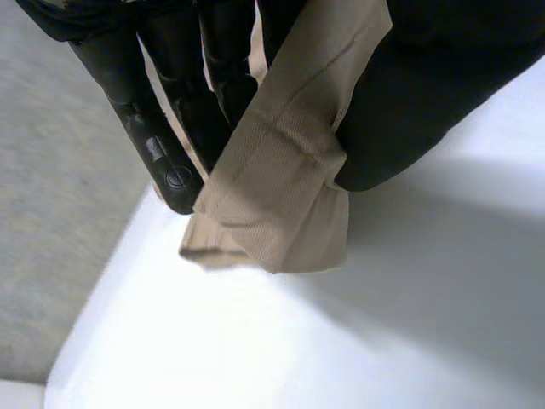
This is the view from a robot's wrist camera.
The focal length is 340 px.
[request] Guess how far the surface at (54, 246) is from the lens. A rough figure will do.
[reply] Approx. 58 centimeters.
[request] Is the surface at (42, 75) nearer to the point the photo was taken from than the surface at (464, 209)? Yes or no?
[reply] No.
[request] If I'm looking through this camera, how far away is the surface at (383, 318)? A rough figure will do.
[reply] Approx. 16 centimeters.
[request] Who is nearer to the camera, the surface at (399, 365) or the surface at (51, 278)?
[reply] The surface at (399, 365).
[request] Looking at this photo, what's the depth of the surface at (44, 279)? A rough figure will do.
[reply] Approx. 58 centimeters.
